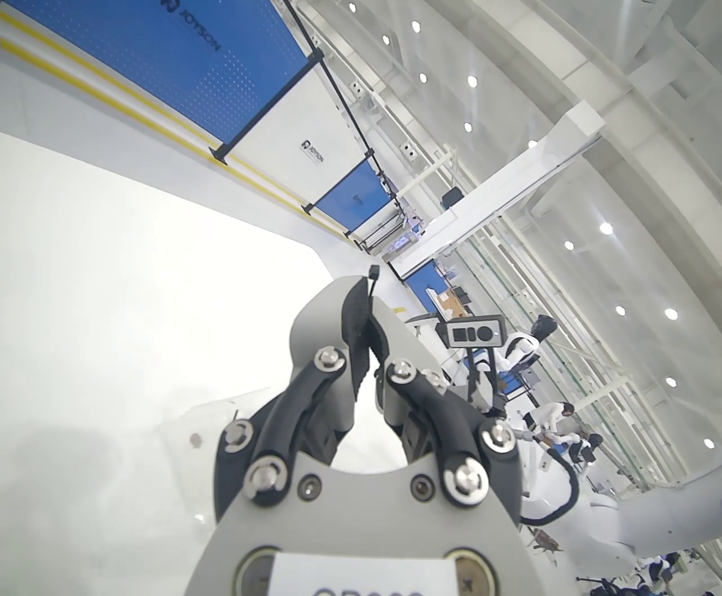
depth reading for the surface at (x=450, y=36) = 13 ft
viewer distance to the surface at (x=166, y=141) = 6 ft
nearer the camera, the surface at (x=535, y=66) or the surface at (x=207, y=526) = the surface at (x=207, y=526)
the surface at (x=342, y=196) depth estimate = 13 ft
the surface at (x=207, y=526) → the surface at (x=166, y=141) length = 8 ft
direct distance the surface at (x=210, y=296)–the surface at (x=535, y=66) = 16 ft
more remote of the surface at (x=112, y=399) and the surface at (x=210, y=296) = the surface at (x=210, y=296)
